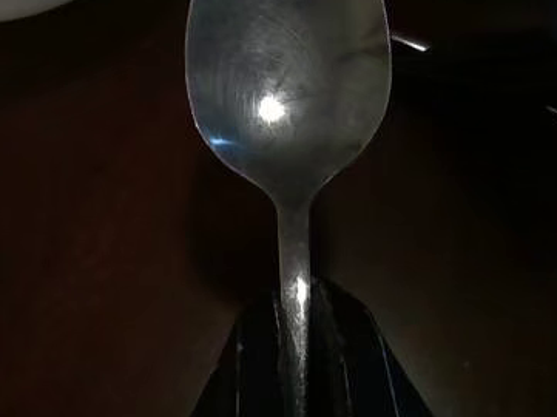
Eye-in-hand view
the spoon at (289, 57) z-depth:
11.6 centimeters.
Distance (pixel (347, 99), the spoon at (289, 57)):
1.3 centimeters.
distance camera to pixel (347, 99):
11.7 centimeters.
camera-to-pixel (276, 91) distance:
11.7 centimeters.
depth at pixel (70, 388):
15.3 centimeters.
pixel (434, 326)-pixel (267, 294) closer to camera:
Pixel (267, 294).
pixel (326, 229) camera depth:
17.5 centimeters.
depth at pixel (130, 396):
15.2 centimeters.
